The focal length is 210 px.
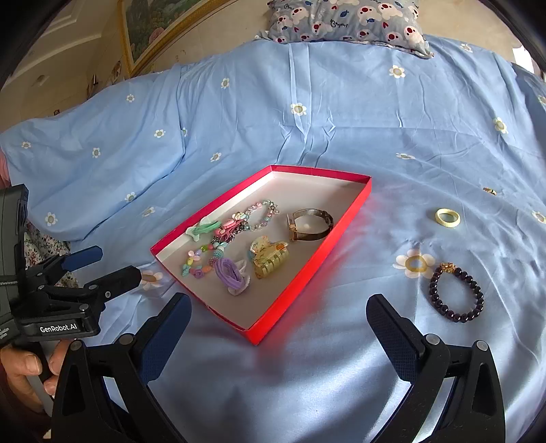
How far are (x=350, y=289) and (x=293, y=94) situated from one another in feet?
1.912

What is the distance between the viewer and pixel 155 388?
121 mm

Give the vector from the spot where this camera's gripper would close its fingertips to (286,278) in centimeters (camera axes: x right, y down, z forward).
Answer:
(0.8, 0.9, 8.2)

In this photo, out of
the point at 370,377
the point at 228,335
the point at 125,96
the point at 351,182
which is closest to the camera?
the point at 370,377

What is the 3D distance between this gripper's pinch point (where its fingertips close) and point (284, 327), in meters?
0.052

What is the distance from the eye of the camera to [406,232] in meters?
0.222

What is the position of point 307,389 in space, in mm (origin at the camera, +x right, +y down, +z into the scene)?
(20, 104, 111)

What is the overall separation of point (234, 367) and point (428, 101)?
66.2cm

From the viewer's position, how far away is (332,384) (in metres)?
0.109

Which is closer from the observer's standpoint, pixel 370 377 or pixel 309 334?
pixel 370 377

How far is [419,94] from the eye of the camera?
1.214 feet

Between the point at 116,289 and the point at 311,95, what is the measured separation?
2.090 ft

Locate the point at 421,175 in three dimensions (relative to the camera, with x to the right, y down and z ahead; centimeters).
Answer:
(25.8, -10.4, 30.0)

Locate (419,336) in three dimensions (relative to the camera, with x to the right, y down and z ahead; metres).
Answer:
(0.056, 0.041, 0.062)

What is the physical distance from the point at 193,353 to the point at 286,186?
0.317 meters

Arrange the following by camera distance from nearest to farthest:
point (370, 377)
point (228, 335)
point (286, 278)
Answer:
point (370, 377) < point (228, 335) < point (286, 278)

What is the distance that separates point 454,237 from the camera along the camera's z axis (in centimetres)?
18.8

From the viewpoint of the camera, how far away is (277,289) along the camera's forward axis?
0.202 meters

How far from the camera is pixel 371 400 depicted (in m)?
0.092

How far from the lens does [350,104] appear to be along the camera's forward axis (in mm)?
479

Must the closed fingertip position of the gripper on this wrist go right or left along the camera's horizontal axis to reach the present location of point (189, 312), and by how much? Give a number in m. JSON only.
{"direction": "left", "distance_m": 0.048}

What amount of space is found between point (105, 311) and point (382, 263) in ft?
1.089

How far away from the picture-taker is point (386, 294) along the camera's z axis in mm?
163

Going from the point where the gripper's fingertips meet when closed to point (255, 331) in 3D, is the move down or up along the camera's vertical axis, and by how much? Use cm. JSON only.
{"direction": "down", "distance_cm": 3.7}

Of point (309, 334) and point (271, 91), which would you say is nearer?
point (309, 334)

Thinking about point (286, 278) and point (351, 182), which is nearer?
point (286, 278)

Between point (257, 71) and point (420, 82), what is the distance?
503 mm
